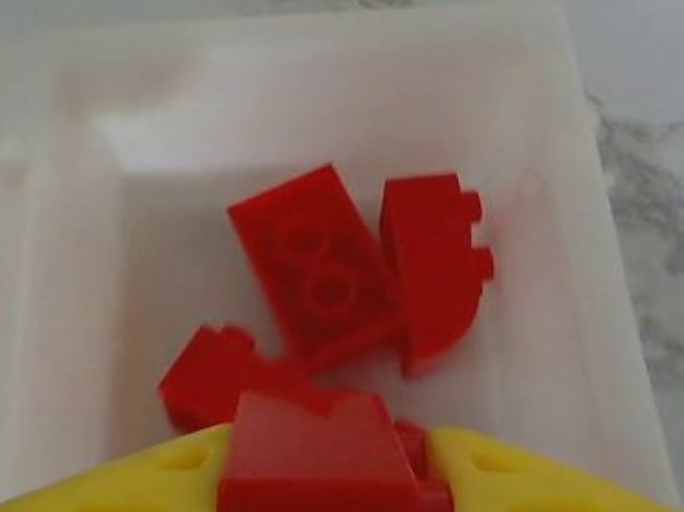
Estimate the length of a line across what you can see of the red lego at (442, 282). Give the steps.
Physical size: about 4.4 cm
Edge pixels: (425, 176), (452, 345)
Size in the image = sqrt((452 - 425)^2 + (345 - 176)^2) = 171 px
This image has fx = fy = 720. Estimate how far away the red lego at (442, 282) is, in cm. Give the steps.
Distance from the camera = focal length * physical size / size in the image = 720 * 4.4 / 171 = 18.5 cm
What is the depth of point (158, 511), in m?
0.070
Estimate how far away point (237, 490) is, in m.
0.067
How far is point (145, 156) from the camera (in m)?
0.190
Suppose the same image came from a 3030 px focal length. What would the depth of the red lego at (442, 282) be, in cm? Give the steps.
Distance from the camera = focal length * physical size / size in the image = 3030 * 4.4 / 171 = 78.0 cm
